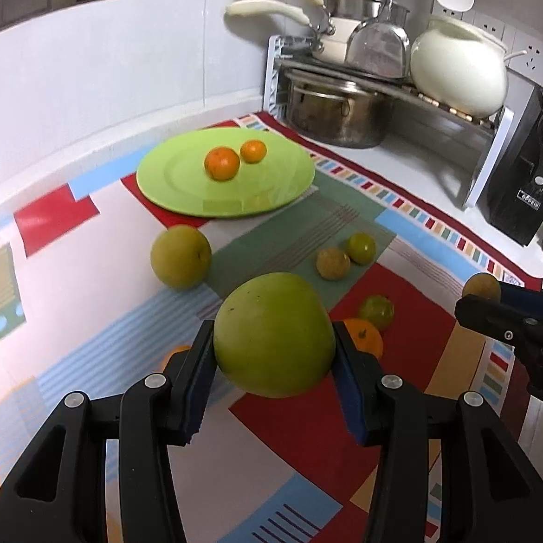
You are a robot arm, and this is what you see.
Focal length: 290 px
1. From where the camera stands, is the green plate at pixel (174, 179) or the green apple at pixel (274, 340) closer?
the green apple
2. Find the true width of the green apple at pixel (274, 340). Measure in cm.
roughly 4.3 centimetres
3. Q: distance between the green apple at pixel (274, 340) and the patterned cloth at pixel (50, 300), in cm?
roughly 23.0 centimetres
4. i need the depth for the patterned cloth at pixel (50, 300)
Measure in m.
roughly 0.197 metres
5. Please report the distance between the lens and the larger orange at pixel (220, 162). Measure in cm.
roughly 31.0 centimetres
